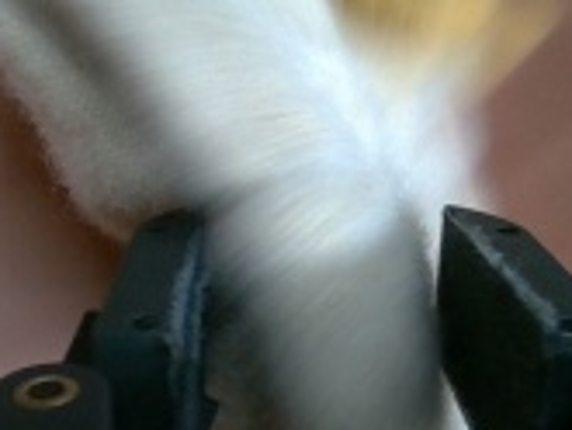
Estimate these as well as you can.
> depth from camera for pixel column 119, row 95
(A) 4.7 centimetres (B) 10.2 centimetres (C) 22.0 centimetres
B
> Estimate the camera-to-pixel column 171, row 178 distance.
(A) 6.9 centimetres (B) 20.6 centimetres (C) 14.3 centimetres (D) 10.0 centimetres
D
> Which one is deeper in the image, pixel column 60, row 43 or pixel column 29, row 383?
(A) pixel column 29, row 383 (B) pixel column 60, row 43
B
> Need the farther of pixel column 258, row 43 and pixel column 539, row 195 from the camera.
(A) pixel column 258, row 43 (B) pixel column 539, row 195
B
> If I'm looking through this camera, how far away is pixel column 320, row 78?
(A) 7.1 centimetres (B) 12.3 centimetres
B
